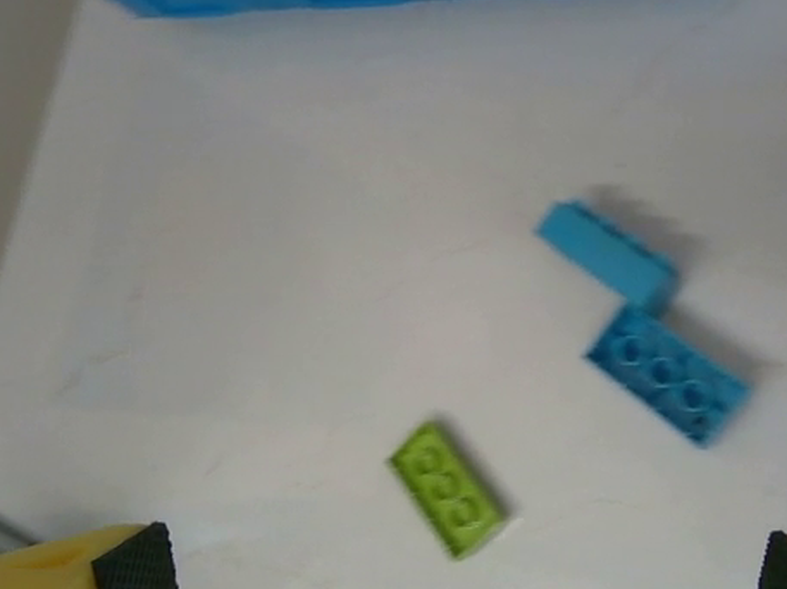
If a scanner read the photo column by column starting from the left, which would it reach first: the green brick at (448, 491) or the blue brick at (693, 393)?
The green brick
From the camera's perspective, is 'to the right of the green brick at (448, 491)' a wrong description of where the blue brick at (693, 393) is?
No
